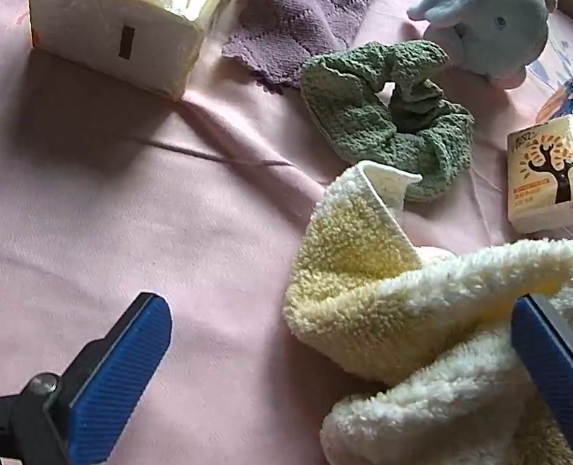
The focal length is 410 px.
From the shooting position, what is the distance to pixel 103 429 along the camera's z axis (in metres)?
0.079

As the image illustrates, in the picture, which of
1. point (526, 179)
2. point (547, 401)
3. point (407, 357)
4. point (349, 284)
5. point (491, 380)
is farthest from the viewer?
point (526, 179)

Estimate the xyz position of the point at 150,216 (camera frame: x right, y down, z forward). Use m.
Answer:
(-0.056, -0.006, 0.161)

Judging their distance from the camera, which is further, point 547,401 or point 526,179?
point 526,179

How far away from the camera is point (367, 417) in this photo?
0.374ft

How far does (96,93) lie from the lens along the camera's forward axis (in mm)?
174

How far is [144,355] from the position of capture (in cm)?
10.4

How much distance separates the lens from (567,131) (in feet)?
0.683

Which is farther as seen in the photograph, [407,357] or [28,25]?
[28,25]

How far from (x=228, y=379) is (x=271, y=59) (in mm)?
165

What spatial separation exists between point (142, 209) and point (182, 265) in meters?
0.029

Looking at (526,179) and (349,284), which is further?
(526,179)

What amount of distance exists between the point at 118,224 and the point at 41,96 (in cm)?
7.7

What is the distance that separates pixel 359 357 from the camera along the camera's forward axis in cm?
13.4

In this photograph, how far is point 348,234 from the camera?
0.500 feet

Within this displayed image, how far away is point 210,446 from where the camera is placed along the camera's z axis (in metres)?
0.128

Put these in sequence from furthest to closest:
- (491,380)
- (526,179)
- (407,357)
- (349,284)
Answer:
1. (526,179)
2. (349,284)
3. (407,357)
4. (491,380)

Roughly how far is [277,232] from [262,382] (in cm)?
6.4

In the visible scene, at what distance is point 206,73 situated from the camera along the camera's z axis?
0.664 feet

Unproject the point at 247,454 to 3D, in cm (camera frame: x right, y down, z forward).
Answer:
(-1.6, 7.9, 13.1)

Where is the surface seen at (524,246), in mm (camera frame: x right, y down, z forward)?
(74, 6, 114)

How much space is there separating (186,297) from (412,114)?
0.503 feet

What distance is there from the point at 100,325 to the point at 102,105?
0.329ft
